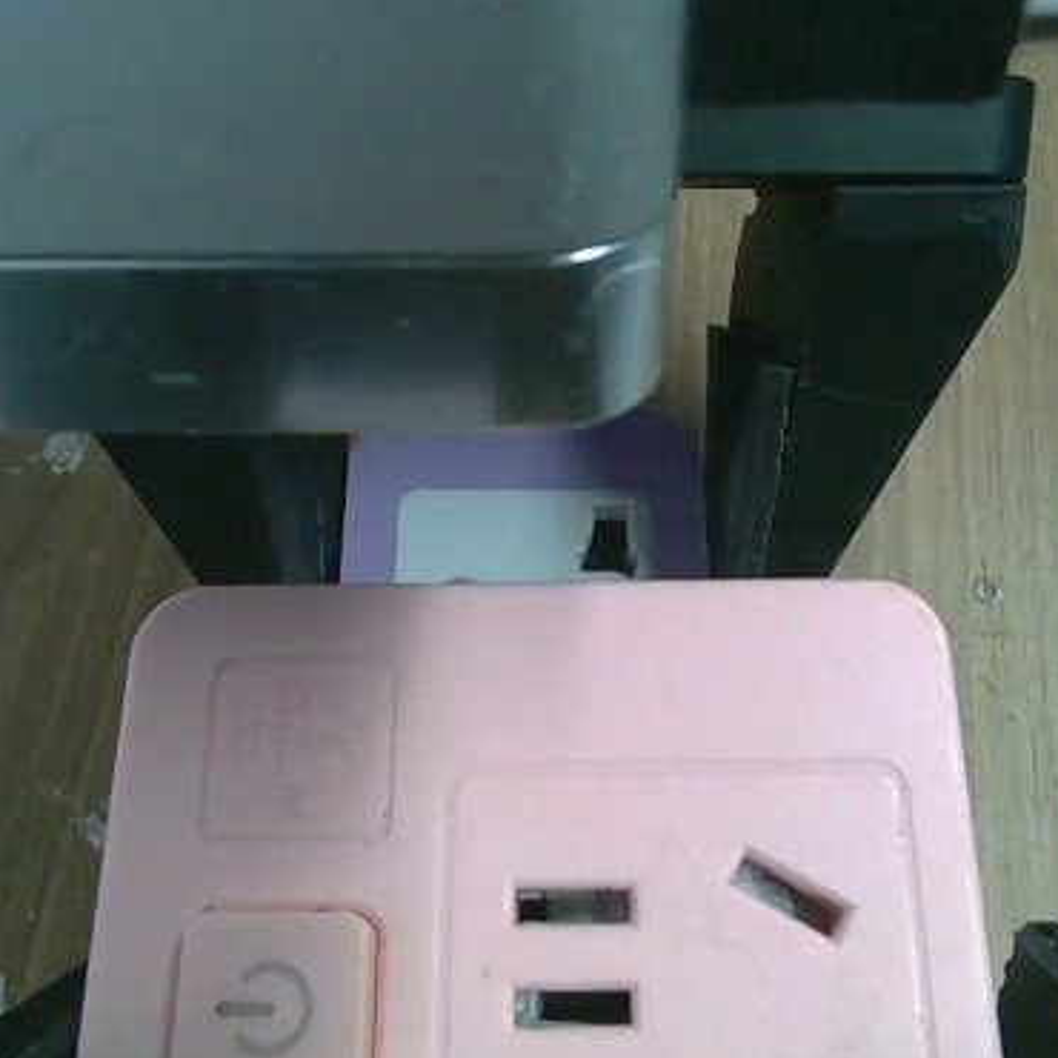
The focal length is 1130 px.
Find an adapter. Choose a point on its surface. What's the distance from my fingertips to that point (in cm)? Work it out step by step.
Where the fingertips would meet: at (596, 1003), depth: about 9.5 cm
Adapter: at (544, 939), depth: about 7.2 cm
Ahead = object depth - fingertip depth = 7.2 - 9.5 = -2.3 cm
Right of the fingertips: about -0.4 cm
Down from the fingertips: about -1.2 cm
Distance = sqrt(ahead^2 + right^2 + down^2) = sqrt((-2.3)^2 + (-0.4)^2 + (-1.2)^2) = 2.6 cm
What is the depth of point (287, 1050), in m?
0.070
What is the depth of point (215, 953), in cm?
7.2
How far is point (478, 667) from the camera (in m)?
0.079
